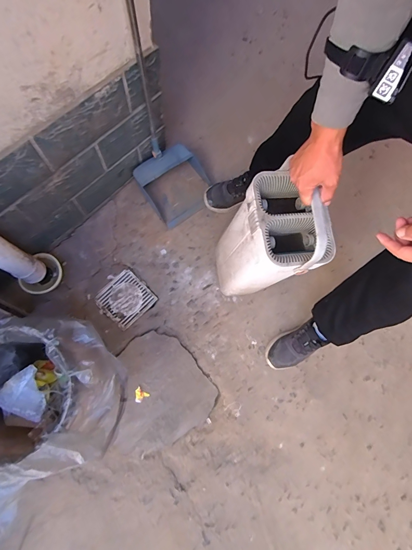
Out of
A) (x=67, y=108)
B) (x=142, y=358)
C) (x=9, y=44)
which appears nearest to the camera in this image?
(x=9, y=44)

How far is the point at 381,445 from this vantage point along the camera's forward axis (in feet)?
3.362

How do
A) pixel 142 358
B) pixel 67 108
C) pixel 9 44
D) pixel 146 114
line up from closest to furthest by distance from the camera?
1. pixel 9 44
2. pixel 67 108
3. pixel 146 114
4. pixel 142 358

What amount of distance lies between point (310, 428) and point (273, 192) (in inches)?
31.41

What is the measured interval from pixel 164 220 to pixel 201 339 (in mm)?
458

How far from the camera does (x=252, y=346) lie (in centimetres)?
107.9

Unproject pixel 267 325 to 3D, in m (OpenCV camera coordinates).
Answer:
(0.220, 0.179, 1.088)

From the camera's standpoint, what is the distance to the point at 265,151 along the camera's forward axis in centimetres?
107.6

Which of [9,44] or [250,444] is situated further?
[250,444]

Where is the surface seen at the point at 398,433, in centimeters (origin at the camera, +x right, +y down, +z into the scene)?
(65.3, 53.8, 103.6)

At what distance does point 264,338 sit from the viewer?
1.081m

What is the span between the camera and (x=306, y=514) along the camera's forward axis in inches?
38.63

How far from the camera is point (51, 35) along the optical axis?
592 millimetres

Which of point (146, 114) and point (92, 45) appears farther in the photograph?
point (146, 114)

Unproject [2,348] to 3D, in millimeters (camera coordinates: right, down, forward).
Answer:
(-506, 183, 760)

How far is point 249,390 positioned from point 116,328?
519 mm

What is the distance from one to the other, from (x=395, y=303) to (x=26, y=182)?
36.74 inches

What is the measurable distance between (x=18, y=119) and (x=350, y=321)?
913 mm

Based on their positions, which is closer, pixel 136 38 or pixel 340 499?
pixel 136 38

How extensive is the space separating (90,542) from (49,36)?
51.56 inches

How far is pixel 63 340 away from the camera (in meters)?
0.729

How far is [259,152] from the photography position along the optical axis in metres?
1.060

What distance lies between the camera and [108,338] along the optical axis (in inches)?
43.07
